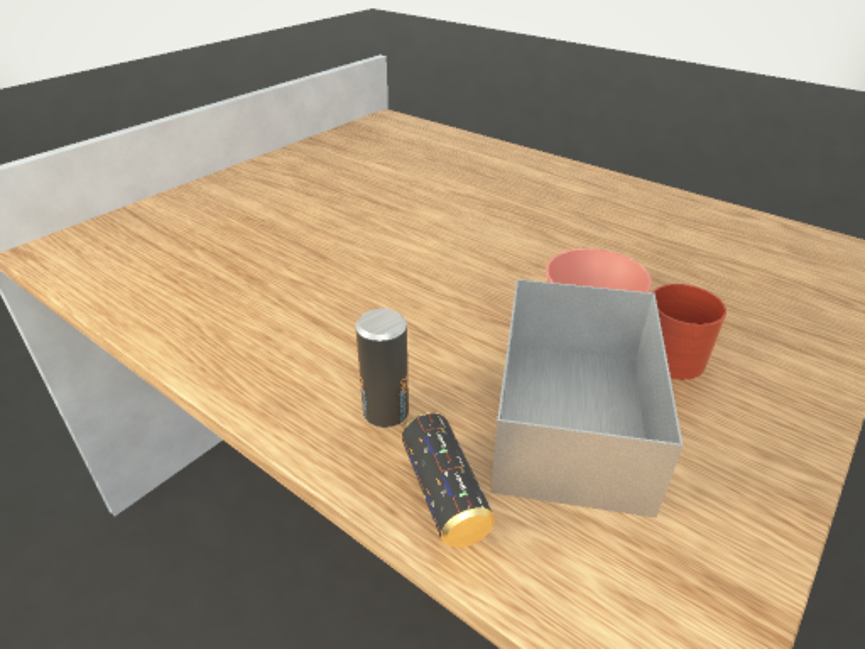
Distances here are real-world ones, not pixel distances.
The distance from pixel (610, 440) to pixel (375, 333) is 0.25 m.
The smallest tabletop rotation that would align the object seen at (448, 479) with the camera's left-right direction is 71°.
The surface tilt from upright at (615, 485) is 0°.
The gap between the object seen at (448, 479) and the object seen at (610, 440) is 0.02 m.
